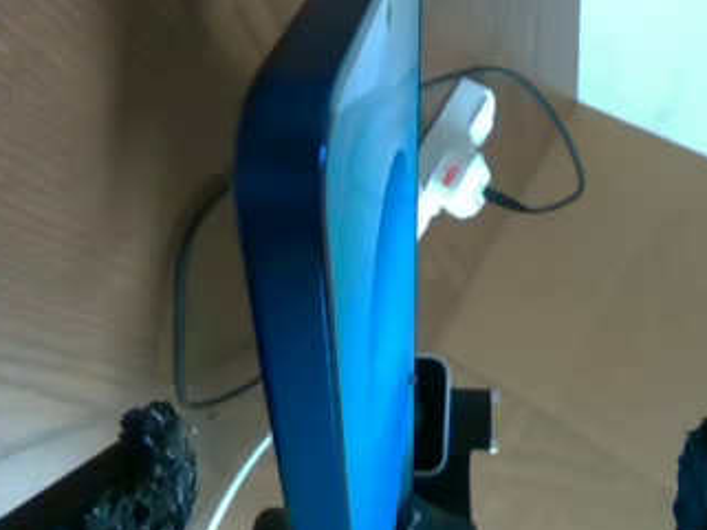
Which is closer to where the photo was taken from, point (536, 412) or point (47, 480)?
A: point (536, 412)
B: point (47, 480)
B: point (47, 480)
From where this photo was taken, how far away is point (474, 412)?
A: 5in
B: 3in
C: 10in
C: 10in
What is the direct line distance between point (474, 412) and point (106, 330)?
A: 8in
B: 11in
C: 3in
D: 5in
A: 8in
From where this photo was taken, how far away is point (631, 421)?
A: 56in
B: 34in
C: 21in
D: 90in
B: 34in
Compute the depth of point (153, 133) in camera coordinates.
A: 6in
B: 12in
B: 12in
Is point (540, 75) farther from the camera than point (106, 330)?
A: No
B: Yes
B: Yes
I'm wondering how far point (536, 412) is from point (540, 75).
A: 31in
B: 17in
B: 17in
